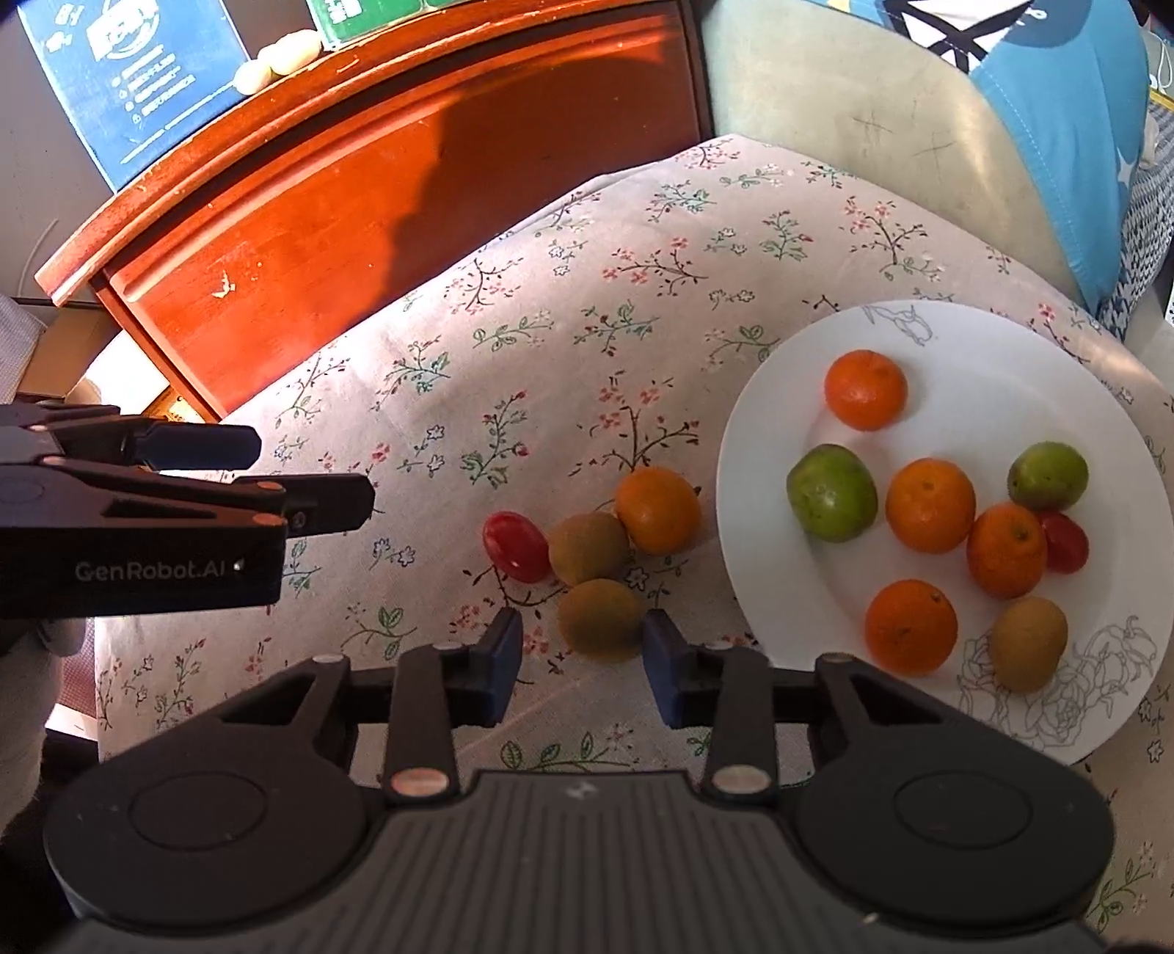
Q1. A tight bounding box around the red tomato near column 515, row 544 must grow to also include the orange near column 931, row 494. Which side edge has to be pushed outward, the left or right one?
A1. right

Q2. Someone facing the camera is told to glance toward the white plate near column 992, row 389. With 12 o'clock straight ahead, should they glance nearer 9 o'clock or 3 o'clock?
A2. 9 o'clock

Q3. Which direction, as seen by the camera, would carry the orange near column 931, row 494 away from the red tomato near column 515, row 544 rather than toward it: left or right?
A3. right

